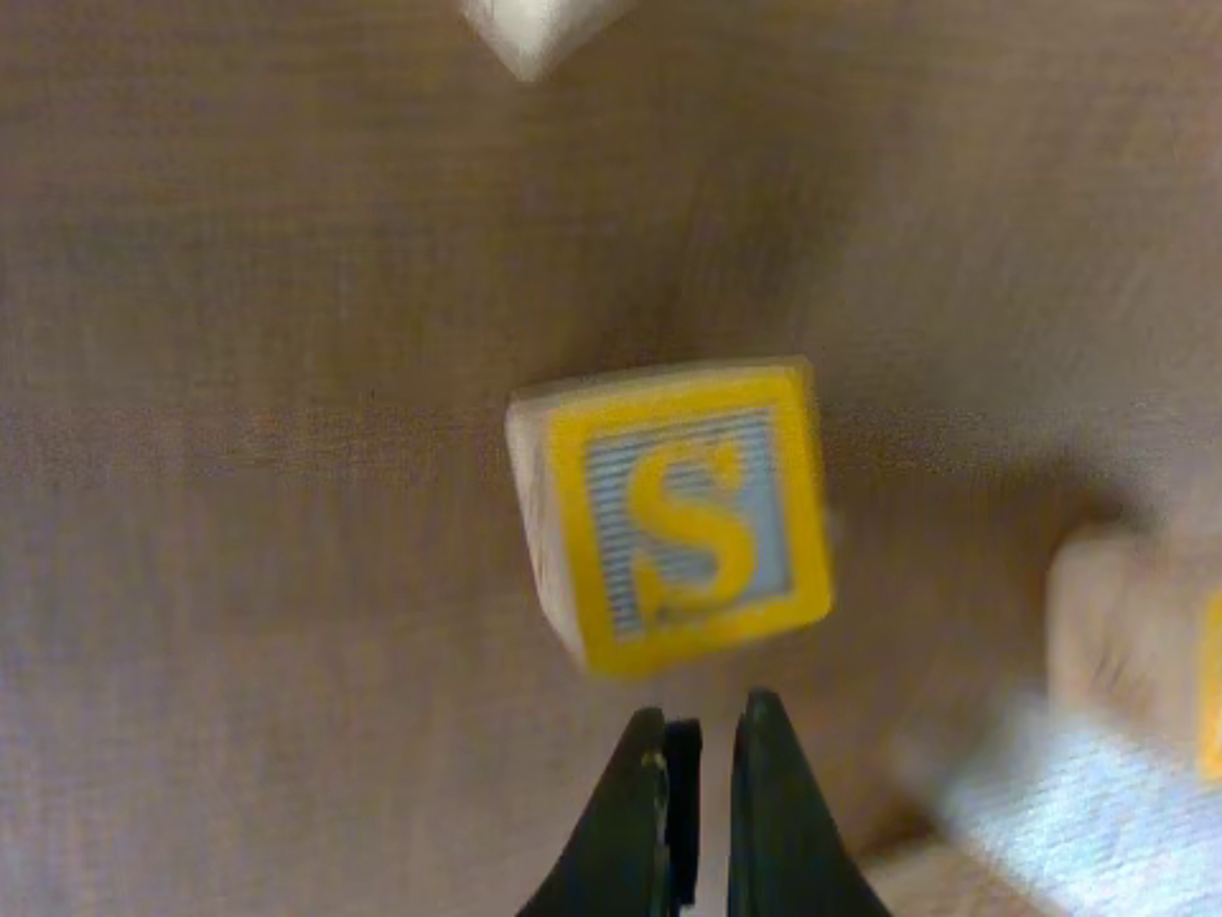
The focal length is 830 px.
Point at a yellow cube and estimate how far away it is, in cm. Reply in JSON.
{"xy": [663, 454], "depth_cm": 8.9}
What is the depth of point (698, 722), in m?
0.125
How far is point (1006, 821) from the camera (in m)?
0.150
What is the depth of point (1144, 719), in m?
0.134
